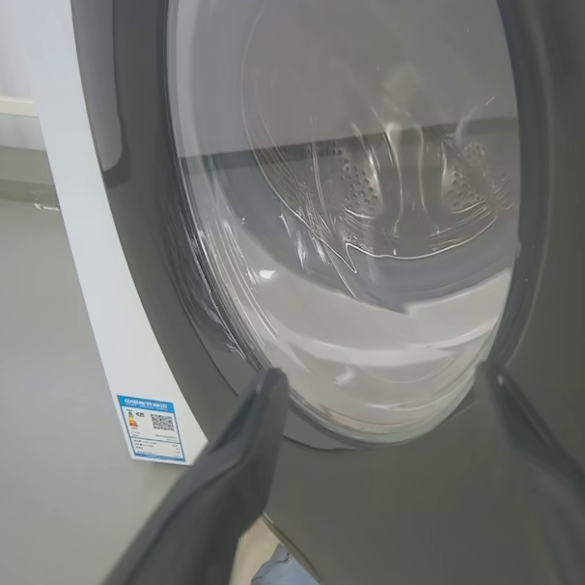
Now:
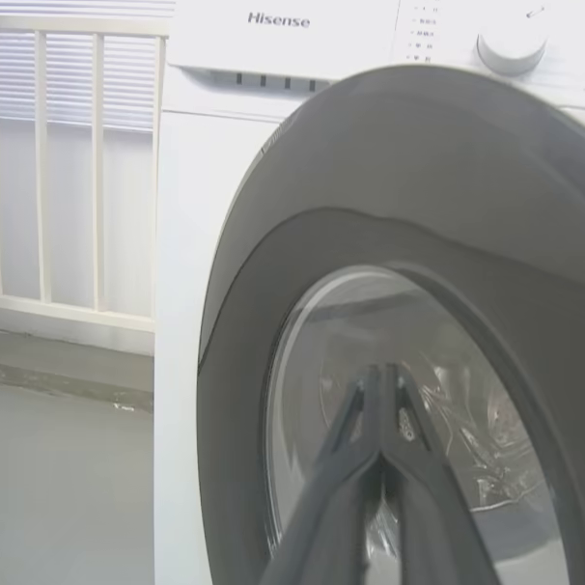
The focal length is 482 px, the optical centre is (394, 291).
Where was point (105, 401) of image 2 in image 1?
[23, 200]
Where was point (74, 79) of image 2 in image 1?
out of view
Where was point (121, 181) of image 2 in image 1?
out of view
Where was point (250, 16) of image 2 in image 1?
out of view
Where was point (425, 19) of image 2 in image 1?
out of view
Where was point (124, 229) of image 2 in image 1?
out of view
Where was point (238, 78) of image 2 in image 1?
out of view
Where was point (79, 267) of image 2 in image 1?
out of view
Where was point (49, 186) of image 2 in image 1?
out of view
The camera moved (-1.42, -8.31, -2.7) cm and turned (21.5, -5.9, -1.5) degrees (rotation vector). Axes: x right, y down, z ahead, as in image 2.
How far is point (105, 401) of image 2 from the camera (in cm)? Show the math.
In image 1: (23, 200)
Lens distortion: too large to triangulate
Depth by eye ~ 128.0 cm
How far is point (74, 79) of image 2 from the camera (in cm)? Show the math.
In image 1: out of view, so can't triangulate
Depth by eye ~ 120.7 cm
